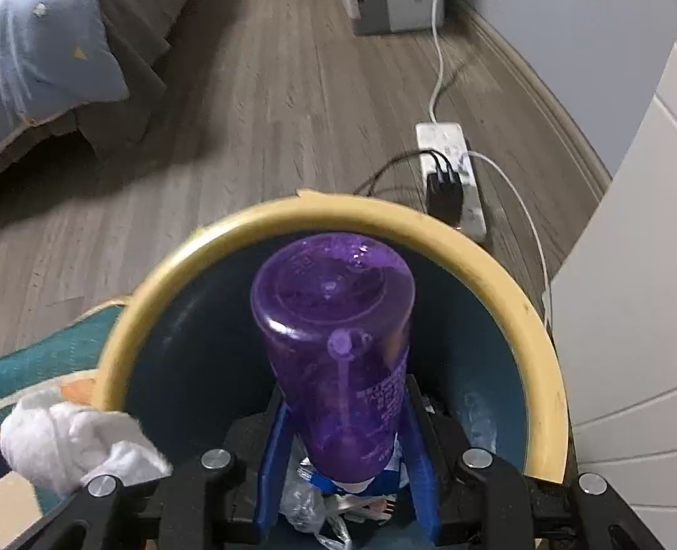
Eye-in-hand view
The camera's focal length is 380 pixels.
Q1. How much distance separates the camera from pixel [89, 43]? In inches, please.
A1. 18.9 inches

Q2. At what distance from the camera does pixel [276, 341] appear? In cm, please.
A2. 6.9 centimeters

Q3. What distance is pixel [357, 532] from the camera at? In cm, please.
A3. 32.0 centimeters

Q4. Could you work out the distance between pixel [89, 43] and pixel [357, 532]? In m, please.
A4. 0.829 meters

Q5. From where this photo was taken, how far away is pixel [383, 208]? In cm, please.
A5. 21.3 centimeters

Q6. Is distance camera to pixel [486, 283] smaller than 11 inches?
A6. yes

